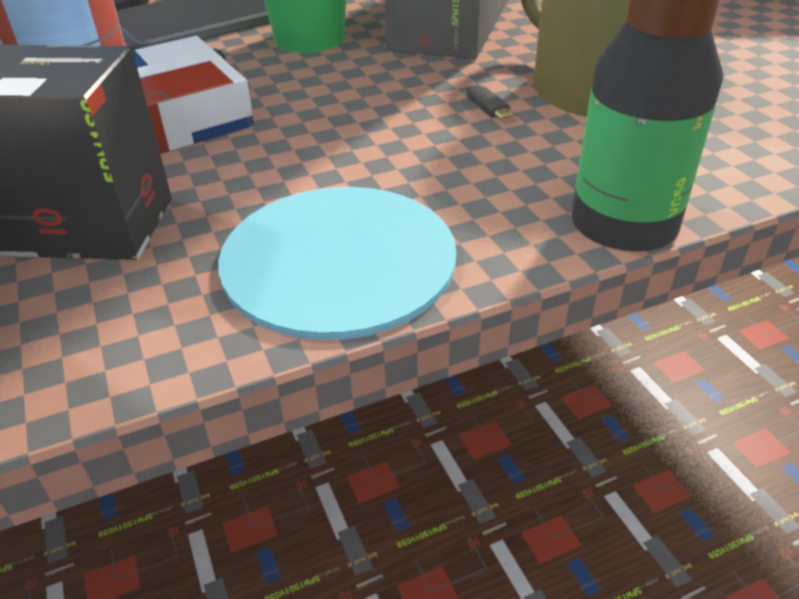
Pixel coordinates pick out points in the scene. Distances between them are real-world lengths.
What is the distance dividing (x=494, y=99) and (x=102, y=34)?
21.8 centimetres

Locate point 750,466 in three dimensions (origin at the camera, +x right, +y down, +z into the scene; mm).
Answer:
(461, 220, 959)

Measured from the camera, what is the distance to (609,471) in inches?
37.67

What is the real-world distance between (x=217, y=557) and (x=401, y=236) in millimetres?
695

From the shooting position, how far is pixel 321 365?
25.8 cm

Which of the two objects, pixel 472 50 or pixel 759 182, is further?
pixel 472 50

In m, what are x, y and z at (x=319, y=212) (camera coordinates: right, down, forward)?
(-0.036, -0.039, 0.323)

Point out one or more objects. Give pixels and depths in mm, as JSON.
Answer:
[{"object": "coaster", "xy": [338, 263], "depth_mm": 295}]

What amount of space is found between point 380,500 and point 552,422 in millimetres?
269

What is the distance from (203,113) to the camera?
0.372 metres

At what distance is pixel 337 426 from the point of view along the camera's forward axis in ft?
3.355

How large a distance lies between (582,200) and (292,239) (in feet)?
0.404

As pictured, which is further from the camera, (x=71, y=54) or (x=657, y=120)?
(x=71, y=54)

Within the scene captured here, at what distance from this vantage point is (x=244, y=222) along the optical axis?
31.8 centimetres

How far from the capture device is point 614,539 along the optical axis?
883mm

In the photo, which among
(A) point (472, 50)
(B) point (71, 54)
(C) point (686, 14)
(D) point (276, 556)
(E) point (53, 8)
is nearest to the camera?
(C) point (686, 14)

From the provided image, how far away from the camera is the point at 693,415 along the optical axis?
1025 millimetres

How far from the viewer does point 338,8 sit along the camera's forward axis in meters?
0.457
